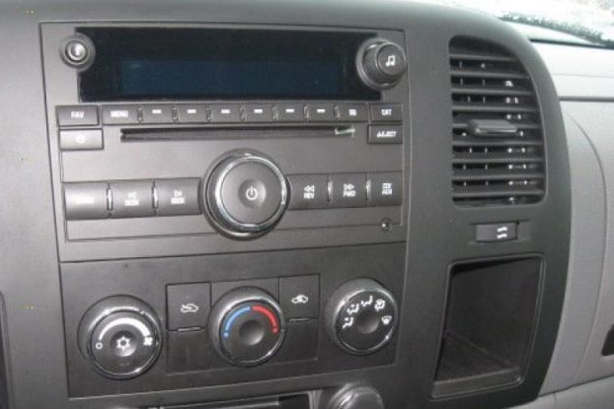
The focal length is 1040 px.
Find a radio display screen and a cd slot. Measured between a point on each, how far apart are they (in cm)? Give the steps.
Radio display screen: pixel (221, 66), depth ≈ 56.8 cm
Cd slot: pixel (229, 132), depth ≈ 56.9 cm
Offset in the image plane ≈ 3.6 cm
Depth offset = 56.9 - 56.8 = 0.1 cm
Total distance = √(offset in the image plane² + depth offset²) = √(3.6² + 0.1²) = 3.6 cm
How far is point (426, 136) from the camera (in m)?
0.61
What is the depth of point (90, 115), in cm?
55.0
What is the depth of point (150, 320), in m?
0.57
